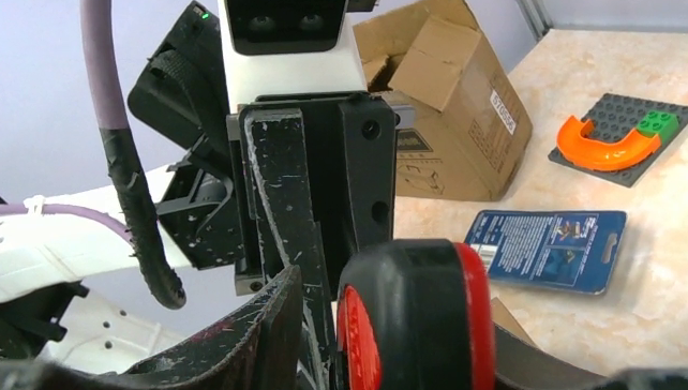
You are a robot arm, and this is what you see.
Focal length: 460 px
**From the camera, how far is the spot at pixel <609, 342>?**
Depth: 43.6 centimetres.

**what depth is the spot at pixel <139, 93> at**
26.4 centimetres from the camera.

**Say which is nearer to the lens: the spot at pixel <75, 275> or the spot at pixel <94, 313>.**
Going with the spot at pixel <75, 275>.

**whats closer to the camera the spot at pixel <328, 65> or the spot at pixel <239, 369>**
The spot at pixel <239, 369>, I think.

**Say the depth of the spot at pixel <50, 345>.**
41.1 centimetres, roughly.

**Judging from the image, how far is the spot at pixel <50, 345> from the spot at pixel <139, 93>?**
About 27.7 centimetres, straight-line.

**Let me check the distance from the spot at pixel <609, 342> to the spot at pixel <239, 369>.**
About 47.1 centimetres.

